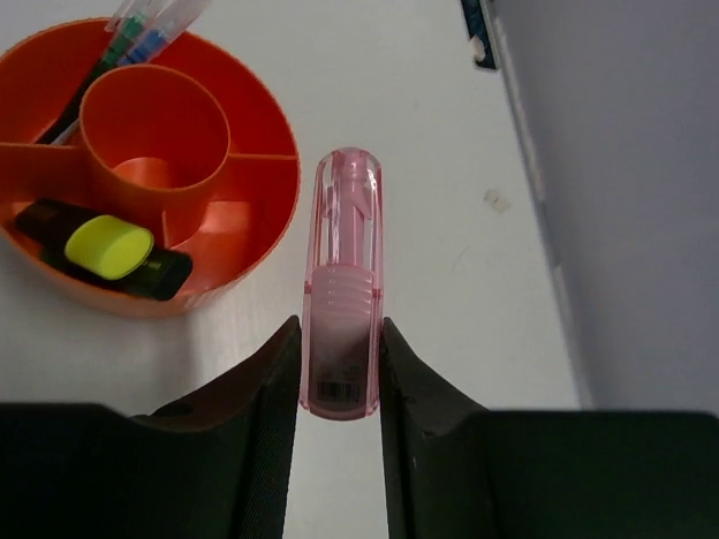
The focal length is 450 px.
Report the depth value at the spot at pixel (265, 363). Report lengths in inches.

4.0 inches

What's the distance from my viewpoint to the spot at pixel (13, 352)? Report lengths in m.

0.255 meters

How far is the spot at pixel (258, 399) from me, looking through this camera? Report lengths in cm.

8.3 centimeters

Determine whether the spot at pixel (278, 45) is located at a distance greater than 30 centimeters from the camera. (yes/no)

yes

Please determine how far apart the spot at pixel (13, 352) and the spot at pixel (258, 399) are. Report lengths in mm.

250 millimeters

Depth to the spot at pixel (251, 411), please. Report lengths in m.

0.077 meters

